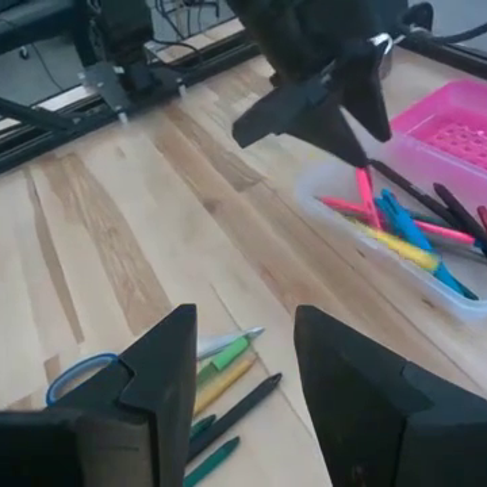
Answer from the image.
Pulling a string tight with the blue pen at (398, 217) as the anchor and the green marker at (236, 349) as the far end, which way does it stretch in the image, left or right?
=> Left
With left and right reversed by mistake, which of the blue pen at (398, 217) or the dark green pen at (223, 452) would be picked as 'the one on the left'?
=> The blue pen
